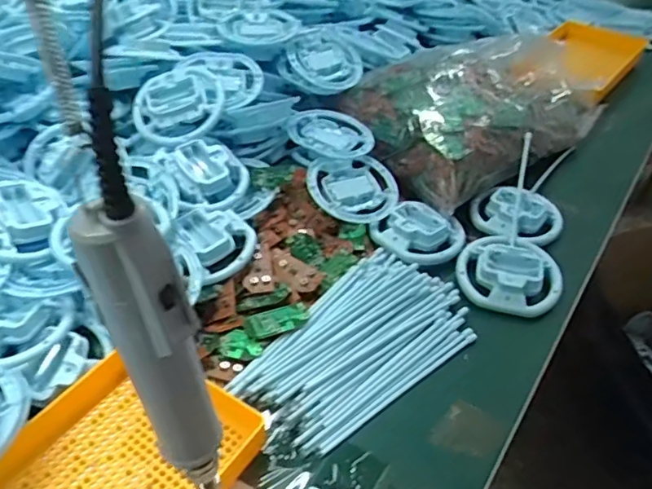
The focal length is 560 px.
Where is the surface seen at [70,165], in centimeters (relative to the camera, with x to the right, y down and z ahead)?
(-26.1, -8.0, 57.6)

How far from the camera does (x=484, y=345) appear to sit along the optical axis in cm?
52.8

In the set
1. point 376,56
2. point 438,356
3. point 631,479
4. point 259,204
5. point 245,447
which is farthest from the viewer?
point 631,479

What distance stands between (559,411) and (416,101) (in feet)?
2.200

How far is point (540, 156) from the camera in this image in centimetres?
63.0

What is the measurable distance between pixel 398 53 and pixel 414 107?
0.188m

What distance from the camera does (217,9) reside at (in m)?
0.752

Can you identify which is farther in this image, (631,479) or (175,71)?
(631,479)

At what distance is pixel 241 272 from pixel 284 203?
0.104m

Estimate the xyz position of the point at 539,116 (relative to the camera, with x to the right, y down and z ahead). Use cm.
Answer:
(24.5, -14.7, 64.7)

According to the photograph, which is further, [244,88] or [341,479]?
[244,88]

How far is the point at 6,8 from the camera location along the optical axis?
686 mm

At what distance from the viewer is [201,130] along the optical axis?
1.993 ft

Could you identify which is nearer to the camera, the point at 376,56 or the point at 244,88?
the point at 244,88

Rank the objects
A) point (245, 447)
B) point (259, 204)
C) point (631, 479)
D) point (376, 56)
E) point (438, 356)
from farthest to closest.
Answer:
point (631, 479), point (376, 56), point (259, 204), point (438, 356), point (245, 447)

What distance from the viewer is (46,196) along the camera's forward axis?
536 millimetres

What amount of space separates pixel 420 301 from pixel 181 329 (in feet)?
1.142

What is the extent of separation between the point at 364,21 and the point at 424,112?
0.878ft

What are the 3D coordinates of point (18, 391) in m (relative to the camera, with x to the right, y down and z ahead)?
(-0.226, 0.108, 0.414)

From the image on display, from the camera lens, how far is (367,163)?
65.9 cm

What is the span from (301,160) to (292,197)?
64mm

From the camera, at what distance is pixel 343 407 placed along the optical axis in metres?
0.473

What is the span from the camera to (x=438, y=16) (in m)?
0.847
